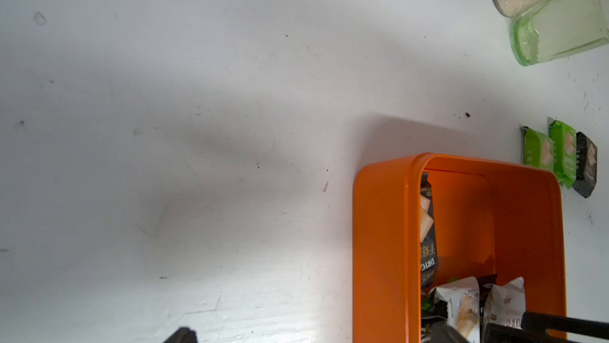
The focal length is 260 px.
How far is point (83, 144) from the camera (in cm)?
12.5
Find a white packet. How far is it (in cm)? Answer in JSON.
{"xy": [461, 292], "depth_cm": 19.8}
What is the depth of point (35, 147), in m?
0.117
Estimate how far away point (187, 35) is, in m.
0.148
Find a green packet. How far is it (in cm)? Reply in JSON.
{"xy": [562, 133], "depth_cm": 33.9}
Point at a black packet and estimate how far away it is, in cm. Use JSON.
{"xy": [585, 182], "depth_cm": 36.5}
